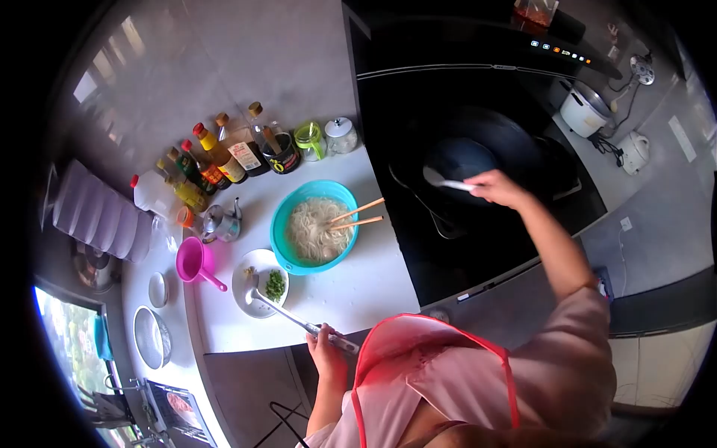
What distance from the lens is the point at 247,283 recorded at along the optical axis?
51.5 cm

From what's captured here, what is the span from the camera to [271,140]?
0.521 metres

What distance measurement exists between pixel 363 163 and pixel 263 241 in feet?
1.223

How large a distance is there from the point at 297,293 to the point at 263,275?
4.26 inches

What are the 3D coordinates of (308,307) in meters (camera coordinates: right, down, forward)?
(-0.185, 0.214, 0.531)

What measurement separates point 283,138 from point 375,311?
52.6 cm

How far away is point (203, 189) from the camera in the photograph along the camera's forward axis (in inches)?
24.02

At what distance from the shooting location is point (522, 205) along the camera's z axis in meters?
0.372

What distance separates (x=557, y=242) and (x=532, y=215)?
7.1cm

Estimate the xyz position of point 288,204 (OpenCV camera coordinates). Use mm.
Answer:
(-238, -47, 553)

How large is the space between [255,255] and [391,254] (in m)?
0.373

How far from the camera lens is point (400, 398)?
8.79 inches

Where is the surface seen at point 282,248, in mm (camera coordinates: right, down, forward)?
(-234, 60, 507)

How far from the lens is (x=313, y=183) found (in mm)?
567

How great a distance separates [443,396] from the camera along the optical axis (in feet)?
0.671

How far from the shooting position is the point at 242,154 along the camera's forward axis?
56.1 centimetres

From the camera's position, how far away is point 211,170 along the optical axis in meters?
0.565
